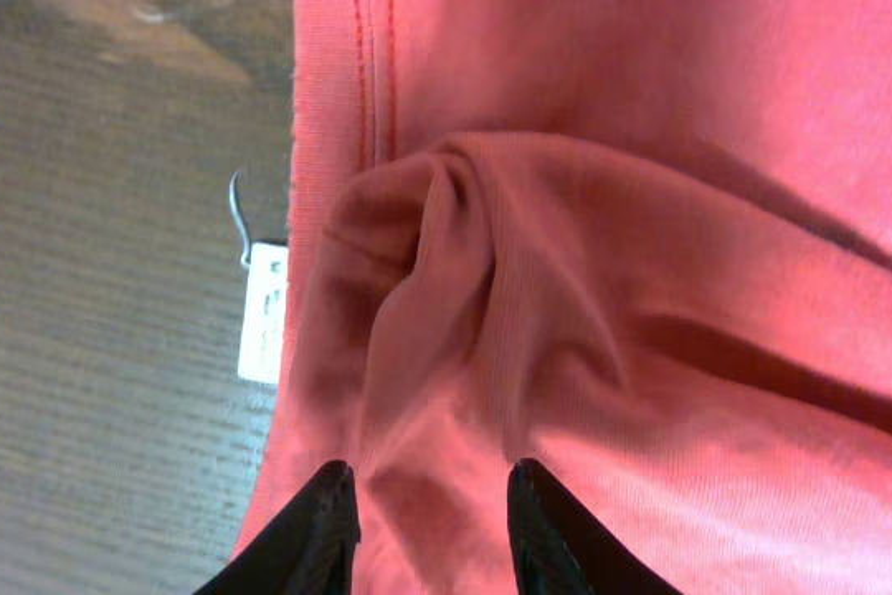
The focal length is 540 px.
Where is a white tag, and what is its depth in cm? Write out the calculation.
Position in the image: (268, 271)
Edges: (257, 381), (271, 244)
Apparent size = sqrt((271 - 257)**2 + (381 - 244)**2) = 138 px
Actual size ~ 3.3 cm
Distance = focal length * actual size / apparent size = 540 * 3.3 / 138 = 12.9 cm
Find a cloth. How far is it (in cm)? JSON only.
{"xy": [623, 238], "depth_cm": 11.1}
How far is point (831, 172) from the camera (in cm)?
11.4
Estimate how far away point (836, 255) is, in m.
0.108
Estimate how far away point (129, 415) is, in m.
0.130
